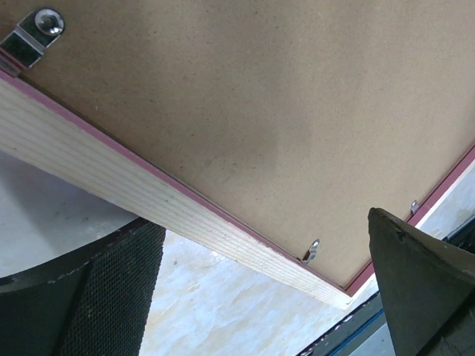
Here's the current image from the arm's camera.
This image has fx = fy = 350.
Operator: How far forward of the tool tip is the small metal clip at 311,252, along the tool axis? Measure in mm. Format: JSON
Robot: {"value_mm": 33}
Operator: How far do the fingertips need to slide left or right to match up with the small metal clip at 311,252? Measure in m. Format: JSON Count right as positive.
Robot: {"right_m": 0.032}
